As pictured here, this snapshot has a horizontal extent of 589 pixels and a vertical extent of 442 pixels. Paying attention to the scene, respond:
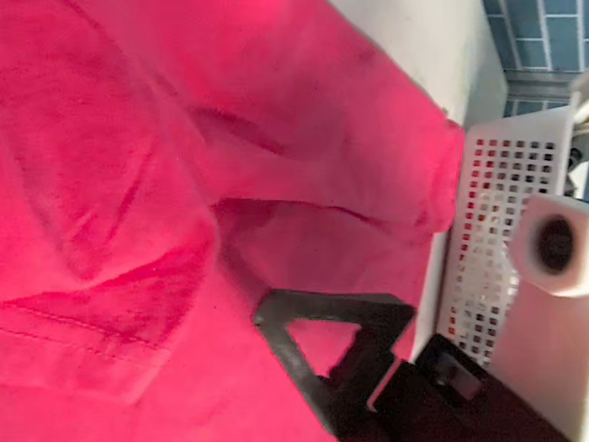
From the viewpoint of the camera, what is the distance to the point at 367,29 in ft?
1.205

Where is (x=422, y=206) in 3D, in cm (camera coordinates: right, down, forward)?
(10.8, -1.1, 48.6)

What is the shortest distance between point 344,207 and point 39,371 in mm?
212

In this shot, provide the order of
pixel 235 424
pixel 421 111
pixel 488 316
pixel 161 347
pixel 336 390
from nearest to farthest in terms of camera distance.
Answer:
pixel 161 347, pixel 336 390, pixel 235 424, pixel 421 111, pixel 488 316

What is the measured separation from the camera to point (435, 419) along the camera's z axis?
0.740 ft

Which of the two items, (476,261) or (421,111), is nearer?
(421,111)

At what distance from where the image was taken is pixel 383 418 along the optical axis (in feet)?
0.805

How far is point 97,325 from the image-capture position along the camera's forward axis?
176 millimetres

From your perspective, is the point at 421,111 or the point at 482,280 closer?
the point at 421,111

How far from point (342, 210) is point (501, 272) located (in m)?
0.306

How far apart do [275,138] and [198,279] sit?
0.094 m

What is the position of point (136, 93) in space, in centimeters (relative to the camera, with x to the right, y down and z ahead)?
(-4.9, -3.6, 16.9)

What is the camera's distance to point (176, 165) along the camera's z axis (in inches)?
7.06

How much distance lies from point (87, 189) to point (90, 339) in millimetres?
46

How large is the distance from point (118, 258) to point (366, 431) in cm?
13.7

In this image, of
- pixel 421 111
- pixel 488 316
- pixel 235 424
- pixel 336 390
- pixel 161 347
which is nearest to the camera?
pixel 161 347

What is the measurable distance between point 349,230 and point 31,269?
23.6cm

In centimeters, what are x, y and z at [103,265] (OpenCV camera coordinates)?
(-5.6, 1.2, 16.3)

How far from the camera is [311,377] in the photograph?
0.764 ft

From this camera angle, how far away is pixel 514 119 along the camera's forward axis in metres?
0.593

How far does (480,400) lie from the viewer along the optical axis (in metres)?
0.221

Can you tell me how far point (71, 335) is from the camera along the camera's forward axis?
17.2cm

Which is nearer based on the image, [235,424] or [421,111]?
[235,424]
